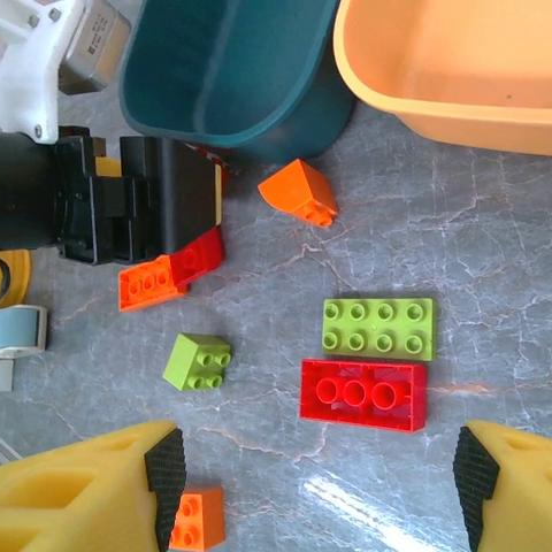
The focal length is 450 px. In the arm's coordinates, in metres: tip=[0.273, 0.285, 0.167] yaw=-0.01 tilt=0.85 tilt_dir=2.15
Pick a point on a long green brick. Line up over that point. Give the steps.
Long green brick: pixel (378, 328)
Where the gripper would land: (483, 402)
Offset right in the image ≈ -0.048 m
Offset up in the image ≈ 0.038 m
Image right, in the arm's axes = (cos(yaw), sin(yaw)) = (cos(-0.01), sin(-0.01)) = (1.000, -0.010)
Image up, in the arm's axes = (-sin(yaw), cos(yaw)) = (0.010, 1.000)
Move = offset right * image right + offset up * image up = -0.048 * (1.000, -0.010) + 0.038 * (0.010, 1.000) = (-0.048, 0.038) m
Goal = tip + move = (0.273, 0.285) + (-0.048, 0.038) = (0.225, 0.323) m
Distance to move = sqrt((-0.048)^2 + 0.038^2) = 0.061 m
Lined up to begin with (within 0.02 m)? 0.061 >= 0.02, so no
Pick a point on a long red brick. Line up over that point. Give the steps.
Long red brick: pixel (362, 395)
Where the gripper would land: (483, 402)
Offset right in the image ≈ -0.056 m
Offset up in the image ≈ 0.003 m
Image right, in the arm's axes = (cos(yaw), sin(yaw)) = (cos(-0.01), sin(-0.01)) = (1.000, -0.010)
Image up, in the arm's axes = (-sin(yaw), cos(yaw)) = (0.010, 1.000)
Move = offset right * image right + offset up * image up = -0.056 * (1.000, -0.010) + 0.003 * (0.010, 1.000) = (-0.056, 0.004) m
Goal = tip + move = (0.273, 0.285) + (-0.056, 0.004) = (0.217, 0.289) m
Distance to move = sqrt((-0.056)^2 + 0.004^2) = 0.056 m
Lined up to begin with (within 0.02 m)? 0.056 >= 0.02, so no
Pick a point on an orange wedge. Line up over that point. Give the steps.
Orange wedge: pixel (299, 190)
Where the gripper would land: (483, 402)
Offset right in the image ≈ -0.084 m
Offset up in the image ≈ 0.115 m
Image right, in the arm's axes = (cos(yaw), sin(yaw)) = (cos(-0.01), sin(-0.01)) = (1.000, -0.010)
Image up, in the arm's axes = (-sin(yaw), cos(yaw)) = (0.010, 1.000)
Move = offset right * image right + offset up * image up = -0.084 * (1.000, -0.010) + 0.115 * (0.010, 1.000) = (-0.083, 0.116) m
Goal = tip + move = (0.273, 0.285) + (-0.083, 0.116) = (0.190, 0.401) m
Distance to move = sqrt((-0.083)^2 + 0.116^2) = 0.143 m
Lined up to begin with (within 0.02 m)? 0.143 >= 0.02, so no
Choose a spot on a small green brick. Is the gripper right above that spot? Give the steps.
Small green brick: pixel (198, 361)
Where the gripper would land: (483, 402)
Offset right in the image ≈ -0.161 m
Offset up in the image ≈ 0.020 m
Image right, in the arm's axes = (cos(yaw), sin(yaw)) = (cos(-0.01), sin(-0.01)) = (1.000, -0.010)
Image up, in the arm's axes = (-sin(yaw), cos(yaw)) = (0.010, 1.000)
Move = offset right * image right + offset up * image up = -0.161 * (1.000, -0.010) + 0.020 * (0.010, 1.000) = (-0.161, 0.022) m
Goal = tip + move = (0.273, 0.285) + (-0.161, 0.022) = (0.112, 0.307) m
Distance to move = sqrt((-0.161)^2 + 0.022^2) = 0.162 m
Lined up (within 0.02 m)? 0.162 >= 0.02, so no
